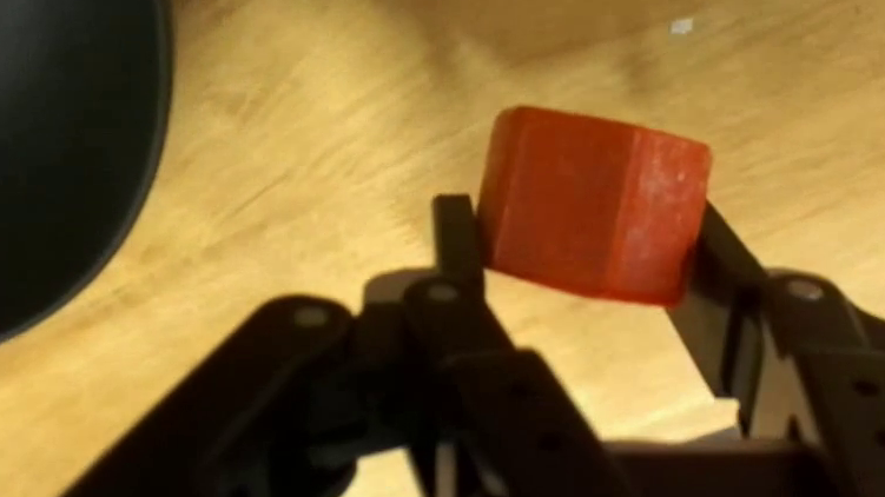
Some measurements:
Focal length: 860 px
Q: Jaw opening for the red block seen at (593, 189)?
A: My estimate is 3.8 centimetres.
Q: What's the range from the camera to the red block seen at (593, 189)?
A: That's 14.6 centimetres.
